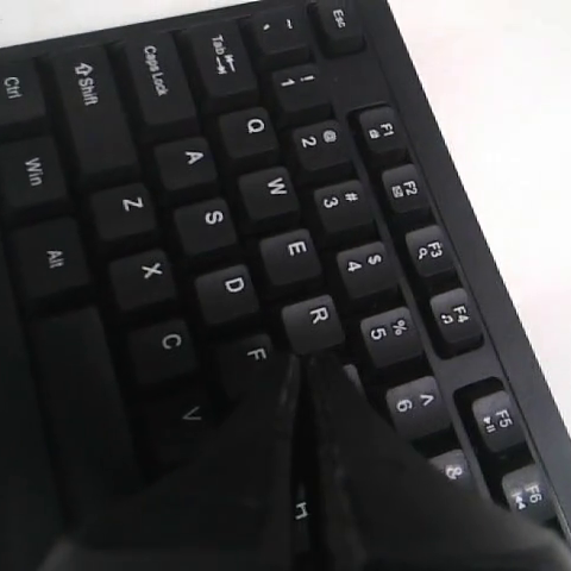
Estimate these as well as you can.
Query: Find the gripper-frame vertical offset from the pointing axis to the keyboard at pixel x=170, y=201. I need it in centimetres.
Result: up 3.5
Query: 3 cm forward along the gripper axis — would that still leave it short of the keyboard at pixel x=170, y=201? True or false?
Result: True.
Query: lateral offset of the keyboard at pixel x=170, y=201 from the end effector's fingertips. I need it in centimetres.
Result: left 3.3
